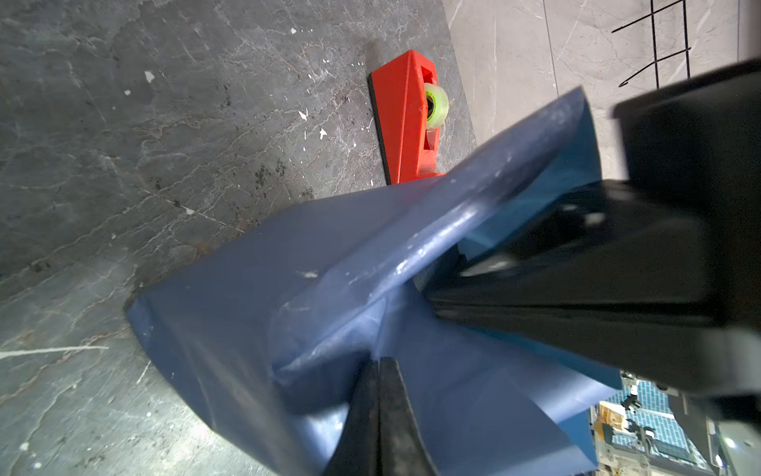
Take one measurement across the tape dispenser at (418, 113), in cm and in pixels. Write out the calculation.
Real size ~ 8.9 cm
Opposite edges: (375, 122), (448, 108)
Apparent size = sqrt((448 - 375)**2 + (122 - 108)**2) = 74 px
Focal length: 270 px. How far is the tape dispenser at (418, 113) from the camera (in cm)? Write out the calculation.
Depth = focal length * real size / apparent size = 270 * 8.9 / 74 = 32.5 cm
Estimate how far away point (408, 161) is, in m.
0.322
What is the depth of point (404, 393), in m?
0.077
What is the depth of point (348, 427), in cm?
6.4
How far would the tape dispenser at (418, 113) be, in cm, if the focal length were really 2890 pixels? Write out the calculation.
Depth = focal length * real size / apparent size = 2890 * 8.9 / 74 = 347.6 cm
